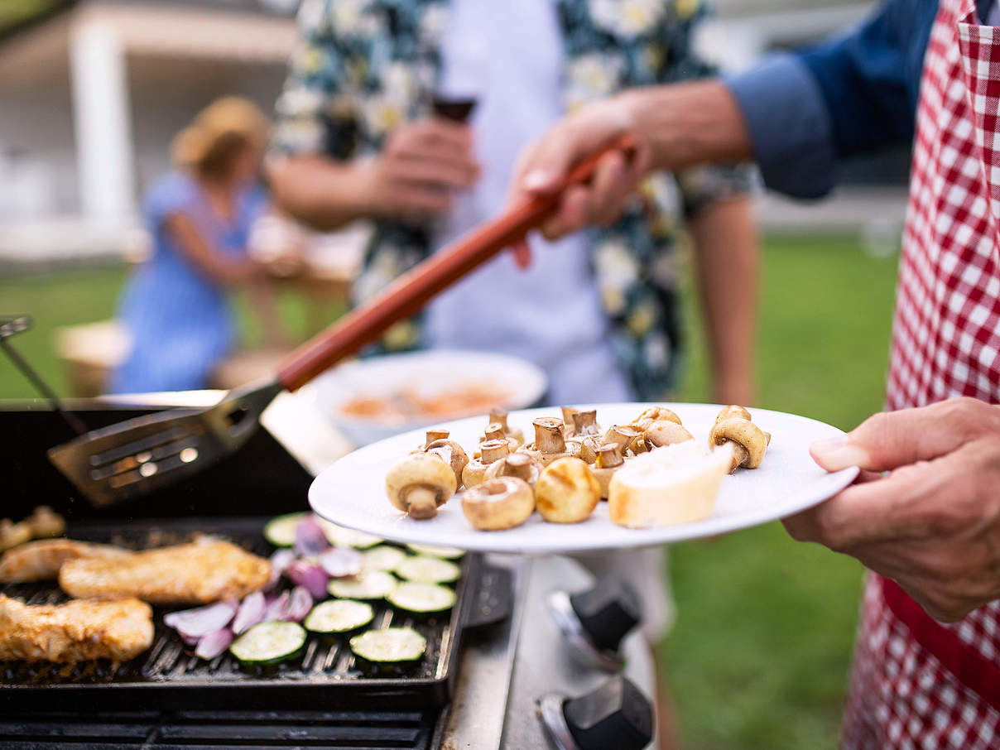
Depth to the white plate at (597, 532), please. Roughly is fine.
54cm

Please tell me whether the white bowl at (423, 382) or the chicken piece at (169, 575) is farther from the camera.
the white bowl

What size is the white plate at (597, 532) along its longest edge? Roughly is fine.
27cm

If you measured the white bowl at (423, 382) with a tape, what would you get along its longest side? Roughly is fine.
21cm

